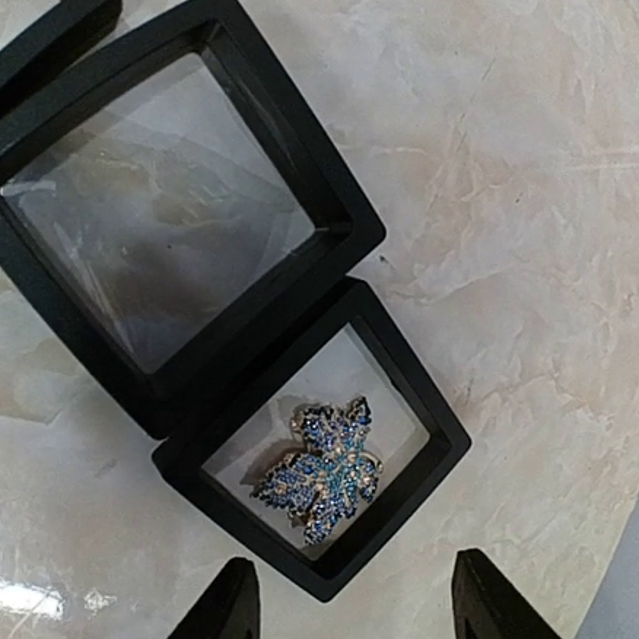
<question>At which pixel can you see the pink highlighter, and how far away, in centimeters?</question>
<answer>The camera can't see the pink highlighter from here.</answer>
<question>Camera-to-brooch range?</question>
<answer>The depth is 13.2 cm.</answer>
